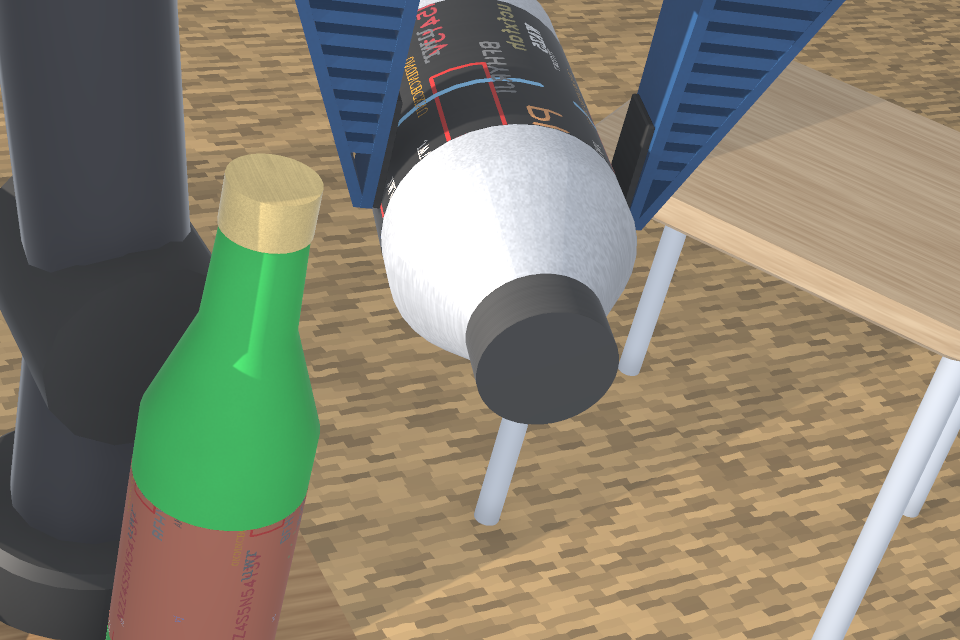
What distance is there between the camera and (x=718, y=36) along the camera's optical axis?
37.1 cm

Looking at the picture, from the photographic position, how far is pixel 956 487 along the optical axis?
2121 mm

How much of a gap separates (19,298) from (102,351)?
3.8 centimetres

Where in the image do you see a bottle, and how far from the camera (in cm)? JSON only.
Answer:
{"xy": [227, 429], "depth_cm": 54.3}

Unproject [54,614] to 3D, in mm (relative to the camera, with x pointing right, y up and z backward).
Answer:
(-160, -111, -647)

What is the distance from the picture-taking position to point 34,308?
23.11 inches

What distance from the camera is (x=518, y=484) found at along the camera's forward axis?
76.11 inches

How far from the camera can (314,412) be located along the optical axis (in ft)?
1.867

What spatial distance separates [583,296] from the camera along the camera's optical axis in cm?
35.3

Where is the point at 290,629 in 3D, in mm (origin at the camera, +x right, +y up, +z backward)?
(-76, -124, -691)

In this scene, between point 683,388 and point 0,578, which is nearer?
point 0,578

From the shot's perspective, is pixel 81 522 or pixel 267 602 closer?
pixel 267 602

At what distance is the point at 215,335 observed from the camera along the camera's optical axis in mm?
537

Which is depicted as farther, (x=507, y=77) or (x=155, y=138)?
(x=155, y=138)

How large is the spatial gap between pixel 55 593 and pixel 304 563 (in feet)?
0.389

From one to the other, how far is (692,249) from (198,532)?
1.947 meters

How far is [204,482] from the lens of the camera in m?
0.549

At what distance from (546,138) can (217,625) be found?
0.907 ft
